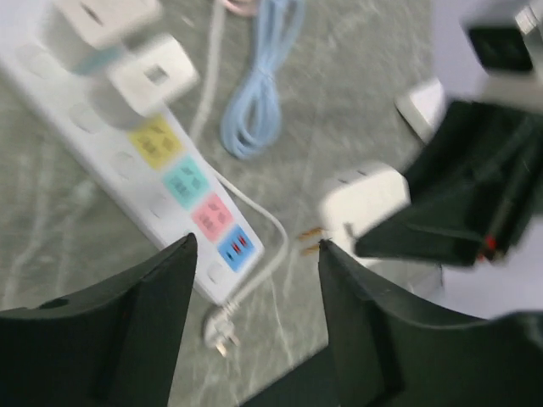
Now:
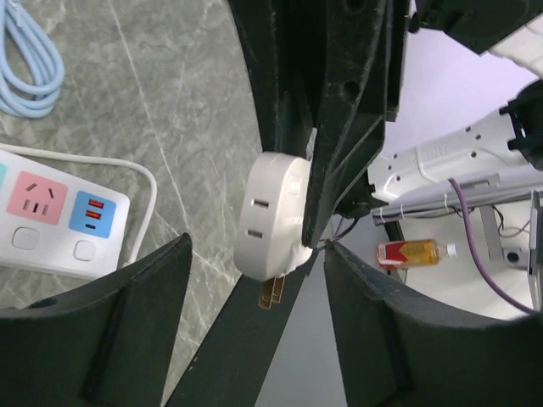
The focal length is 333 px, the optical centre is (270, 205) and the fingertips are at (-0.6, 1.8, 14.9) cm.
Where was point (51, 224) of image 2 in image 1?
[209, 240]
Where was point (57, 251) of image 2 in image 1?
[201, 262]
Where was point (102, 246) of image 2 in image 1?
[228, 276]
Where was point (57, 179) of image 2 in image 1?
[229, 208]
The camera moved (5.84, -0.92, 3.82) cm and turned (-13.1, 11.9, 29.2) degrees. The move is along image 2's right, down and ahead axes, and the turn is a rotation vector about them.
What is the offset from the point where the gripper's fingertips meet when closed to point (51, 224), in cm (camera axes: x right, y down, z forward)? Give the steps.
Match in image 1: (209, 240)
Lens distortion: small
Without the rotation = (209, 240) rotated by (13.1, -11.9, -29.2) degrees = (144, 211)
Disparity in x = 144 - 51 = 93 px
Pixels from centre = 144 - 270 = -126 px
Depth = (focal length * move right - pixels from centre * move ahead) / disparity = (333 * 5.84 - (-126) * 3.82) / 93 = (1944.72 - (-481.32)) / 93 = 2426.04 / 93 = 26.1 cm
Right of the camera ~ -17.4 cm
Down from the camera ~ 1.5 cm
From the fingertips = (right, down, depth) - fingertips = (-17.4, 1.5, 26.1) - (-0.6, 1.8, 14.9) = (-16.8, -0.3, 11.2) cm
Between the fingers? no
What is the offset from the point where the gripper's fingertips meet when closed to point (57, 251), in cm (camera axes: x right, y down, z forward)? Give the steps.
Match in image 1: (201, 262)
Lens distortion: small
Without the rotation = (201, 262) rotated by (13.1, -11.9, -29.2) degrees = (150, 234)
Disparity in x = 150 - 57 = 93 px
Pixels from centre = 150 - 270 = -120 px
Depth = (focal length * move right - pixels from centre * move ahead) / disparity = (333 * 5.84 - (-120) * 3.82) / 93 = (1944.72 - (-458.4)) / 93 = 2403.12 / 93 = 25.8 cm
Right of the camera ~ -16.7 cm
Down from the camera ~ 3.6 cm
From the fingertips = (right, down, depth) - fingertips = (-16.7, 3.6, 25.8) - (-0.6, 1.8, 14.9) = (-16.1, 1.8, 10.9) cm
Between the fingers? no
